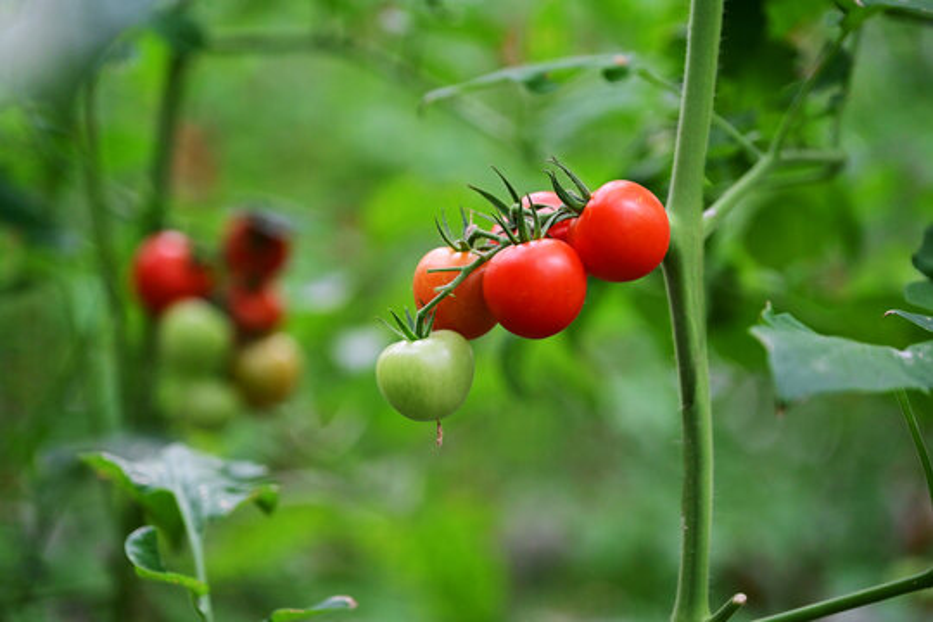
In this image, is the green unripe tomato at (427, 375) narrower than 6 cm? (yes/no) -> yes
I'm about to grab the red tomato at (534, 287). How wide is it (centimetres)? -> 3.0 cm
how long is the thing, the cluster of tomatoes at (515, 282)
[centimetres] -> 9.7 cm
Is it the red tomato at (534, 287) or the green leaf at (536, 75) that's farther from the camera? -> the green leaf
